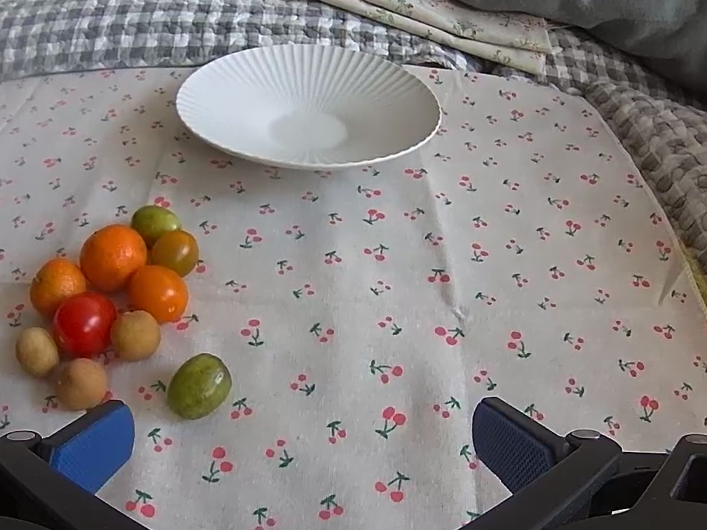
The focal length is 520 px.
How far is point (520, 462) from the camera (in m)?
0.100
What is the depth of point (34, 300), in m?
0.282
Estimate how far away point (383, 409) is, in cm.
26.6
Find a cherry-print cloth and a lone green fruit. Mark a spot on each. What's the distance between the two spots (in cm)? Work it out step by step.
Cherry-print cloth: pixel (373, 285), depth ≈ 32.3 cm
Lone green fruit: pixel (198, 386), depth ≈ 24.7 cm
Difference across the image ≈ 10.6 cm
Depth difference = 32.3 - 24.7 = 7.6 cm
Distance = sqrt(difference across the image^2 + depth difference^2) = sqrt(10.6^2 + 7.6^2) = 13.0 cm
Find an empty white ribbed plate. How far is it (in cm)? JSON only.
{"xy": [233, 90], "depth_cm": 44.8}
